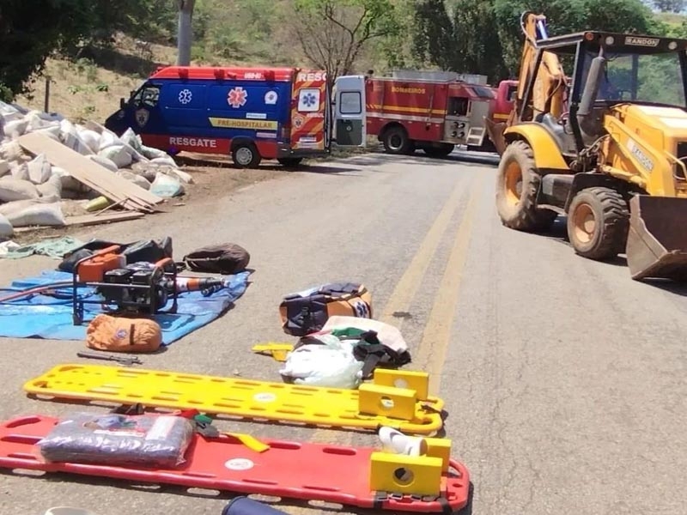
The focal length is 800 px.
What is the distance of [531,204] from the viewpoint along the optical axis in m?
11.8

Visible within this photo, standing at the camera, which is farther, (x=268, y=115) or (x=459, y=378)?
(x=268, y=115)

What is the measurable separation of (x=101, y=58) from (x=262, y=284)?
3230cm

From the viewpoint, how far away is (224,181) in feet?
57.3

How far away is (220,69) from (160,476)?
1698 centimetres

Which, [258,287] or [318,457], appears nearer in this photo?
[318,457]

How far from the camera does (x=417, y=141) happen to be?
31344 mm

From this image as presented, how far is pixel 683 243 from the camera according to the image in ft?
29.2

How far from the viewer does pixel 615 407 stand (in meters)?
5.16

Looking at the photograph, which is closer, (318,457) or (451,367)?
(318,457)

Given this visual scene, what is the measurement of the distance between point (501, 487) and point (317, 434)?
41.4 inches

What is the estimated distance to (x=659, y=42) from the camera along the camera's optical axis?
1138cm

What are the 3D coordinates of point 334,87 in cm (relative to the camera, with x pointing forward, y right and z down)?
(2486, -28, -524)

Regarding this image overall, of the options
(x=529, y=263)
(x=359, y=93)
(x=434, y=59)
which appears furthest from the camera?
(x=434, y=59)

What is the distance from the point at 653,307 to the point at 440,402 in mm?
4101

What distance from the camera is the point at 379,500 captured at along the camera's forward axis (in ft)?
11.8

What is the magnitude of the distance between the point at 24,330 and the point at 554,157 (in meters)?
8.05

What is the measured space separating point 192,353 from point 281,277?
2536mm

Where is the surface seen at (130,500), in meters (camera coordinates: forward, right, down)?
(3.65, -0.97, 1.10)

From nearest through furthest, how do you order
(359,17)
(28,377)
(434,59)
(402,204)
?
(28,377) → (402,204) → (359,17) → (434,59)

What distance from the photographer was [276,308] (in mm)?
7078

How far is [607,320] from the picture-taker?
290 inches

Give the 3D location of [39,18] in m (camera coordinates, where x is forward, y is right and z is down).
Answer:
(18.88, -7.14, -5.61)
